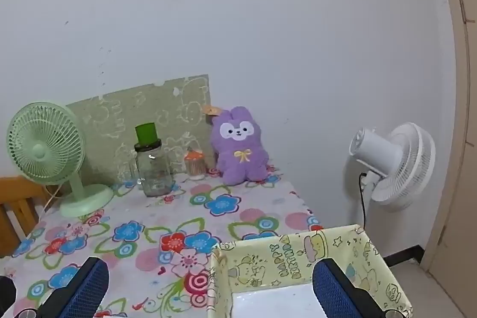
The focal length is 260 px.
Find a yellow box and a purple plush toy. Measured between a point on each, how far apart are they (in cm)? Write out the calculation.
Yellow box: at (260, 263), depth ≈ 31.9 cm
Purple plush toy: at (234, 138), depth ≈ 66.8 cm
Difference across the image ≈ 22.2 cm
Depth difference = 66.8 - 31.9 = 34.9 cm
Straight-line distance = √(difference across the image² + depth difference²) = √(22.2² + 34.9²) = 41.4 cm
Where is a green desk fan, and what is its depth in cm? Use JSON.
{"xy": [46, 146], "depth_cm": 51.5}
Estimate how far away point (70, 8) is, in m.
0.561
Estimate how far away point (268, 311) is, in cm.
30.9
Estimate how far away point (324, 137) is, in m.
0.794
